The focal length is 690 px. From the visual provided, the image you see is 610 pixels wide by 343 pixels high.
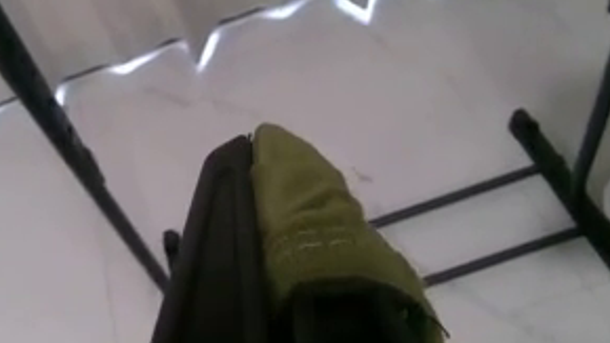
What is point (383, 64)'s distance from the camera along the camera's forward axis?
155.6 centimetres

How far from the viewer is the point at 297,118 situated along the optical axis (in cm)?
148.5

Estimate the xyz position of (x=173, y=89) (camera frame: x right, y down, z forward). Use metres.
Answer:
(-0.313, -0.196, 1.600)

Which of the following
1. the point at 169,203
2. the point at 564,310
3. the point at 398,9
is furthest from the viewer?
the point at 398,9

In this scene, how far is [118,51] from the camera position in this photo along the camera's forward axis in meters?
1.629

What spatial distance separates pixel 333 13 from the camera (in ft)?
5.497

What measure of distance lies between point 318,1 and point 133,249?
96.3 cm

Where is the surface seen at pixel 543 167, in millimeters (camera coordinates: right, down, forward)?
(428, -8, 1324)

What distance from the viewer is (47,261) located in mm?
1364

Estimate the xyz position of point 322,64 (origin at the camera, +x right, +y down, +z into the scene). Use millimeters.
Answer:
(37, -245, 1583)

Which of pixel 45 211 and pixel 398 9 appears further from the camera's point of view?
pixel 398 9

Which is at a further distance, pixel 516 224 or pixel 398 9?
pixel 398 9

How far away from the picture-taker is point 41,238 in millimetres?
1402

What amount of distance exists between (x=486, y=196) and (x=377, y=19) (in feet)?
1.758

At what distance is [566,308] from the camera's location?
1.191m

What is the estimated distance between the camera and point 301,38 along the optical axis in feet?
5.374

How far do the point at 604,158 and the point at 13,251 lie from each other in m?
1.177

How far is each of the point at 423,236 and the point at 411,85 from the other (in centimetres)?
37.3

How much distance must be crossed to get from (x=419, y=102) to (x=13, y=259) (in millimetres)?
921

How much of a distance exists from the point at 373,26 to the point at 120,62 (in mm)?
617

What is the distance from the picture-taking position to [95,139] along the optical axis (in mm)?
1534

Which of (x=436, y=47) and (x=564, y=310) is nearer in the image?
(x=564, y=310)

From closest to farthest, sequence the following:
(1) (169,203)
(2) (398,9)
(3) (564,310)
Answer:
(3) (564,310) → (1) (169,203) → (2) (398,9)
